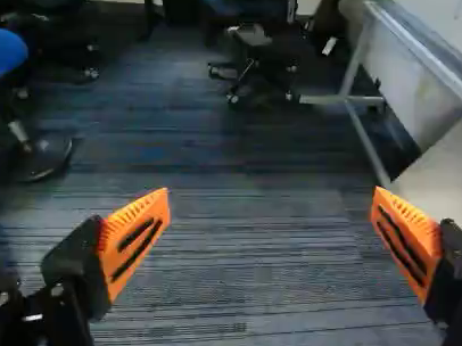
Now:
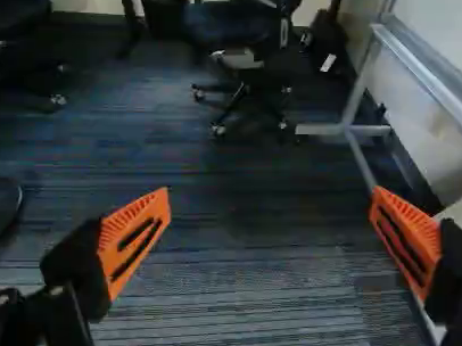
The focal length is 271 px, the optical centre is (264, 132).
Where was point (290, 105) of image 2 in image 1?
[295, 80]
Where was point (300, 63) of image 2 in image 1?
[304, 47]
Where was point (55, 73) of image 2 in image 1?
[86, 51]
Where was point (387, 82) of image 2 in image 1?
[381, 59]
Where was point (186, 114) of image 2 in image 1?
[202, 86]
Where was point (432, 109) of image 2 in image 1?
[419, 77]
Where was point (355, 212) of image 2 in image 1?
[352, 165]
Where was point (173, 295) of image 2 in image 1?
[199, 218]
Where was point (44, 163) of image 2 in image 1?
[84, 122]
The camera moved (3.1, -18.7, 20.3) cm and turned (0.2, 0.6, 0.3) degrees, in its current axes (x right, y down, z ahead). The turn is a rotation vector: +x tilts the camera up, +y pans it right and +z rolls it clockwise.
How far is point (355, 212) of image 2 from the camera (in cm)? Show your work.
In image 1: (352, 165)
Lens distortion: small
Corrected for the turn = (352, 165) rotated by (-0.2, -0.6, -0.3) degrees = (349, 165)
Disparity in y = 165 − 212 = -47 px
Pixels from centre = 165 − 132 = 33 px
Depth = (focal length × move down − pixels from centre × move ahead) ÷ disparity = (271 × (-18.7) − 33 × 20.3) ÷ (-47) = (-5067.7 − 669.9) ÷ (-47) = -5737.6 ÷ (-47) = 122.1 cm
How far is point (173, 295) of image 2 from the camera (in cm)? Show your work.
In image 1: (199, 218)
Lens distortion: small
Corrected for the turn = (199, 218) rotated by (-0.2, -0.6, -0.3) degrees = (196, 220)
Disparity in y = 220 − 295 = -75 px
Pixels from centre = 220 − 132 = 88 px
Depth = (focal length × move down − pixels from centre × move ahead) ÷ disparity = (271 × (-18.7) − 88 × 20.3) ÷ (-75) = (-5067.7 − 1786.4) ÷ (-75) = -6854.1 ÷ (-75) = 91.4 cm
